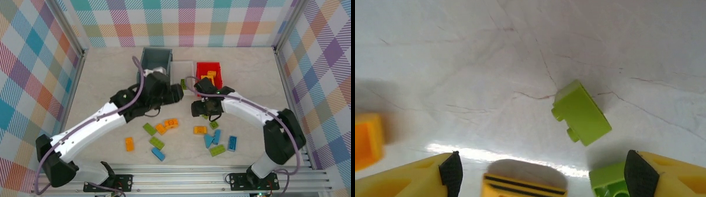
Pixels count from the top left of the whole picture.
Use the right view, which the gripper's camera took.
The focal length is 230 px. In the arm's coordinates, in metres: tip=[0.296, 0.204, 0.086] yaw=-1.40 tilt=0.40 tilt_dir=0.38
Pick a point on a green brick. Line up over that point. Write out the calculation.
Green brick: at (582, 113)
Going straight down, the gripper lands at: (551, 119)
Offset right in the image ≈ 0.019 m
Offset up in the image ≈ 0.012 m
Image right, in the arm's axes = (cos(yaw), sin(yaw)) = (cos(-1.40), sin(-1.40)) = (0.170, -0.985)
Image up, in the arm's axes = (-sin(yaw), cos(yaw)) = (0.985, 0.170)
Move = offset right × image right + offset up × image up = 0.019 × (0.170, -0.985) + 0.012 × (0.985, 0.170) = (0.015, -0.017) m
Goal = tip + move = (0.296, 0.204) + (0.015, -0.017) = (0.311, 0.187) m
Length of the move = √(0.015² + (-0.017)²) = 0.023 m
Lined up to begin with (within 0.02 m)? 0.023 ≥ 0.02, so no
